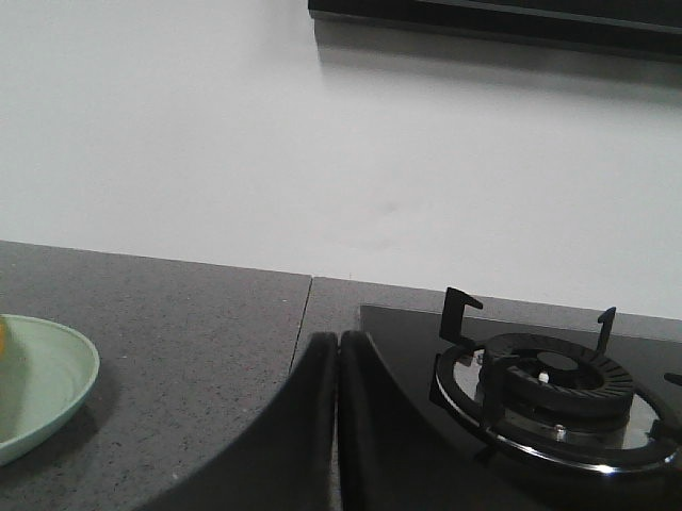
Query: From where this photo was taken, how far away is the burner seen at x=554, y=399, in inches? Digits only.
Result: 14
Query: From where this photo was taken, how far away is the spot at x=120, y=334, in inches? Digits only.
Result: 18
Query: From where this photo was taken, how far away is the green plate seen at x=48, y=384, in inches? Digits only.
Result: 14
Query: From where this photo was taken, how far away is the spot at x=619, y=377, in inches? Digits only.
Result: 16
